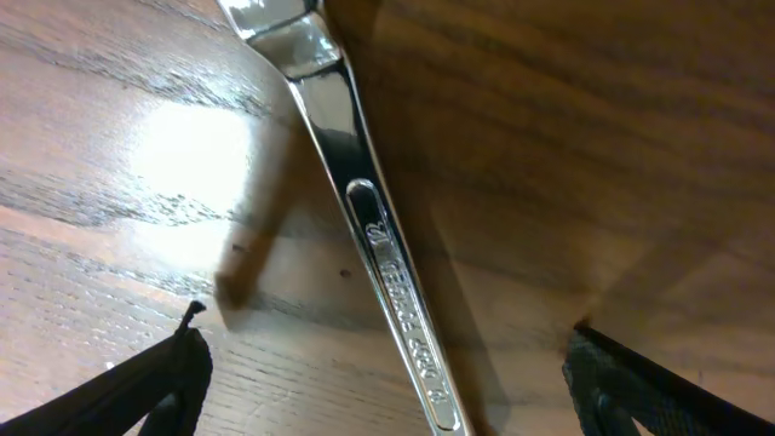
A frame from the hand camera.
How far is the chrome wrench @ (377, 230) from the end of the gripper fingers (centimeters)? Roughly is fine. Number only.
3

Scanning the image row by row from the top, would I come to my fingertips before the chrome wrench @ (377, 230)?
no

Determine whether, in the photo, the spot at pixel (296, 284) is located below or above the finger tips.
above

